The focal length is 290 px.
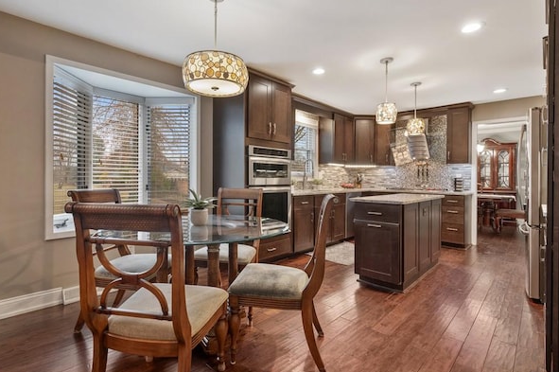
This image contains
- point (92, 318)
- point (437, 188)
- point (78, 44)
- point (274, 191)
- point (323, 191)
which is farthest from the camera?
point (437, 188)

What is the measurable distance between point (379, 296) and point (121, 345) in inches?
91.4

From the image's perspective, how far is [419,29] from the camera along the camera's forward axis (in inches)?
101

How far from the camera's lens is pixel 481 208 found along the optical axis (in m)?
6.98

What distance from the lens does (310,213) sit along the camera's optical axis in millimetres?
4364

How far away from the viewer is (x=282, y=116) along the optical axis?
396 centimetres

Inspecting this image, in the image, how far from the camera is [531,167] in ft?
8.60

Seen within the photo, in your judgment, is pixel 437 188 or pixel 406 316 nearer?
pixel 406 316

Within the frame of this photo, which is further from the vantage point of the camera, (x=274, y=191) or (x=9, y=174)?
(x=274, y=191)

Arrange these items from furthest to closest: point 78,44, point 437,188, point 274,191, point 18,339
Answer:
1. point 437,188
2. point 274,191
3. point 78,44
4. point 18,339

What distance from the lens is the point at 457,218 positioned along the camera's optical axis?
486 centimetres

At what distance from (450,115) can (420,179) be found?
129cm

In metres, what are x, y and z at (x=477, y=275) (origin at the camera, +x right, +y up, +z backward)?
(2.30, -1.05, -3.45)

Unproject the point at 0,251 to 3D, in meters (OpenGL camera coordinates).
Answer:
(-2.23, -0.52, -2.29)

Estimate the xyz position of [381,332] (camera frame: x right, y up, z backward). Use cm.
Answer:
(74, -107, -214)

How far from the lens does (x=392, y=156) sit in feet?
19.5

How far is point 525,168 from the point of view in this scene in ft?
10.3

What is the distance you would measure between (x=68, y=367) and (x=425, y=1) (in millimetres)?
3383

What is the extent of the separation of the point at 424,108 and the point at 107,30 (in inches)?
203

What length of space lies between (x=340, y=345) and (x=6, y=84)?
323 cm

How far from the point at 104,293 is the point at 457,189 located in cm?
564

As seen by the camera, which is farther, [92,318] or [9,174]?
[9,174]

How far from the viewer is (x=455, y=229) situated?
487 centimetres
